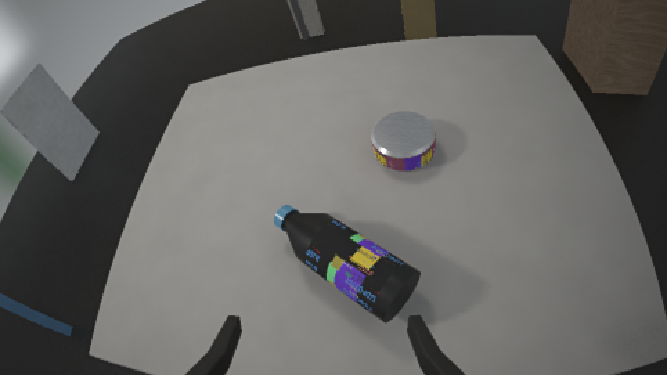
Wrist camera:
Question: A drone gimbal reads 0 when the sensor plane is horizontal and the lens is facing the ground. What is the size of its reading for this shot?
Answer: 38°.

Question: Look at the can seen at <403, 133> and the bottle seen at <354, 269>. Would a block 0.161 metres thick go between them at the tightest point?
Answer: No.

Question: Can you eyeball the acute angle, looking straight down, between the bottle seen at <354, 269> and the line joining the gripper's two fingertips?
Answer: 41°.

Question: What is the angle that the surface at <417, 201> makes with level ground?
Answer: 0°.

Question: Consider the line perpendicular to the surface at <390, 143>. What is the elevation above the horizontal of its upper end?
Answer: 89°.

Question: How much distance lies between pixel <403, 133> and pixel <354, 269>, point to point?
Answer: 0.199 metres.

